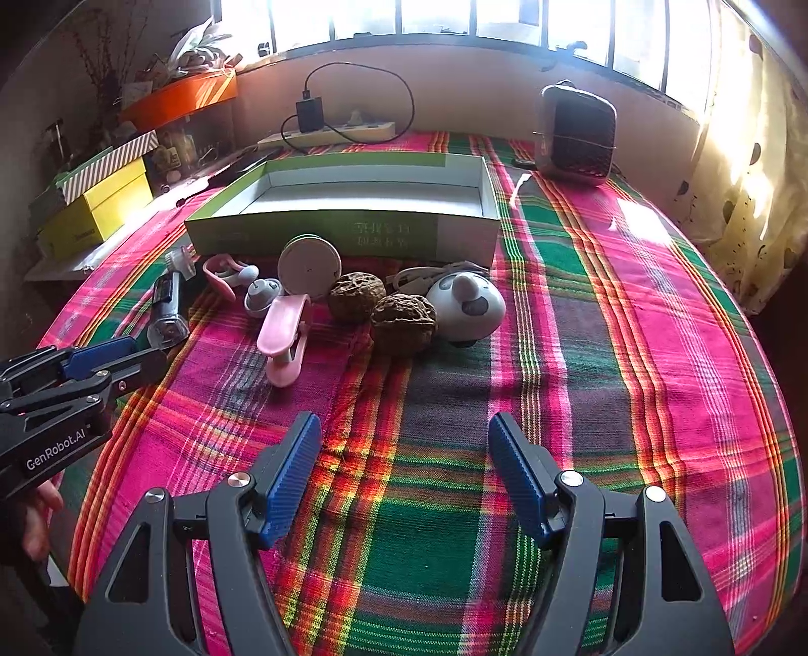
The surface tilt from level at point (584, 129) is 81°.
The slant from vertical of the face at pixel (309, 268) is 21°.
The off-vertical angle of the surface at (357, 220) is 1°.
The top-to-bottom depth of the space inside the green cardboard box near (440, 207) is 1.4 inches.
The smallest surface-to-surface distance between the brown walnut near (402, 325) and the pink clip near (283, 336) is 1.2 inches.
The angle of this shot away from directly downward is 43°.
